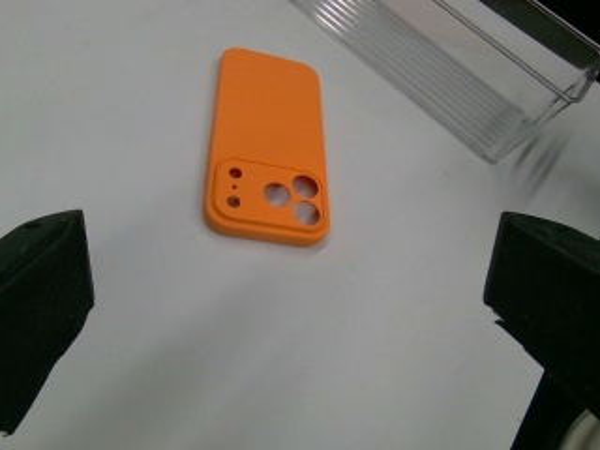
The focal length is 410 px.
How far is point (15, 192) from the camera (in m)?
0.213
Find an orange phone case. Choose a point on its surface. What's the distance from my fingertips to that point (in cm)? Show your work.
Where the fingertips would meet: at (298, 232), depth ≈ 11.2 cm
Orange phone case: at (267, 190), depth ≈ 24.5 cm
Forward = object depth - fingertip depth = 24.5 - 11.2 = 13.3 cm
Right of the fingertips ≈ -0.7 cm
Down from the fingertips ≈ -2.3 cm
Straight-line distance = sqrt(forward^2 + right^2 + down^2) = sqrt(13.3^2 + (-0.7)^2 + (-2.3)^2) = 13.5 cm
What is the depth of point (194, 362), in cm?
19.5
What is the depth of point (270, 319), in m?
0.216
